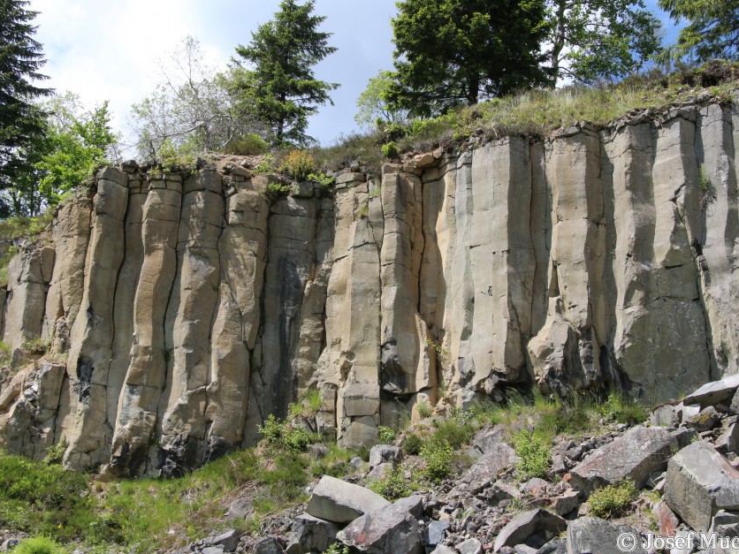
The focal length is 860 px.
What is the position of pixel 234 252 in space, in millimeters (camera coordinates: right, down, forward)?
(-3094, -568, 19675)

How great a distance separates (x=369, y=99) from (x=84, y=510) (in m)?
20.1

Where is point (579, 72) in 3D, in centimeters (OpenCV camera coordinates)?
(669, -653, 2729)

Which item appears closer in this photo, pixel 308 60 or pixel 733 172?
pixel 733 172

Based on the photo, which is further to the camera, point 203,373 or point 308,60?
point 308,60

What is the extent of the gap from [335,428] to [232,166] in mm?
6837

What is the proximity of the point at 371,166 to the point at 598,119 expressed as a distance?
5327 millimetres

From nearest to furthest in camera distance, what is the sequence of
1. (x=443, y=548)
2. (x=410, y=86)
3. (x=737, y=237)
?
1. (x=443, y=548)
2. (x=737, y=237)
3. (x=410, y=86)

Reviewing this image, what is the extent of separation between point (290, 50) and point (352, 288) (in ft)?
45.4

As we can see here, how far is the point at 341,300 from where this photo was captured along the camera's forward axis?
19.1m

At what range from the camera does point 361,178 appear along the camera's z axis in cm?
2039

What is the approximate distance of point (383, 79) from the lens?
30.4m

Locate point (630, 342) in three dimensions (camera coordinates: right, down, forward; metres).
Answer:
(4.84, 1.21, 15.88)

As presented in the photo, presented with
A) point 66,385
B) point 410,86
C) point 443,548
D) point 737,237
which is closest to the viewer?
point 443,548

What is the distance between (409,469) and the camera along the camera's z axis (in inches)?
604

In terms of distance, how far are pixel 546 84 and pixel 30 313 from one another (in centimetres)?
1526

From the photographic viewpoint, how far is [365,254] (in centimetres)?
1902

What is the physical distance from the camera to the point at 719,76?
723 inches

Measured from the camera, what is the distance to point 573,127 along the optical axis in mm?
17933

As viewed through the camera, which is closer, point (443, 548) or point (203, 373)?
point (443, 548)

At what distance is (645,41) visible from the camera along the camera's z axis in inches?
1132

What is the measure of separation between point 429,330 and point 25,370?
918cm

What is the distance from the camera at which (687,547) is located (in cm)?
1094
